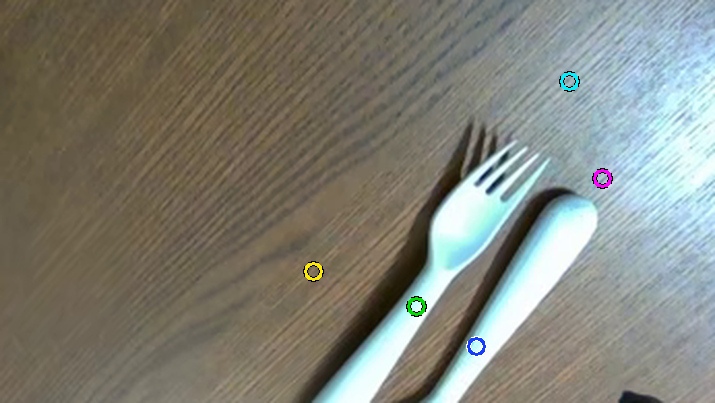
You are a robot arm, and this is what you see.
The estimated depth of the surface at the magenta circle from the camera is 27.3 cm.
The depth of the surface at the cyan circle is 25.6 cm.
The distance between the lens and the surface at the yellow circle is 27.1 cm.
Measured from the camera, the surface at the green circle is 27.3 cm away.
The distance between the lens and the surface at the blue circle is 28.8 cm.
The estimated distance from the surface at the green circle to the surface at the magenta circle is 8.6 cm.
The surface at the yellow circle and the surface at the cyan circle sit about 11.9 cm from each other.
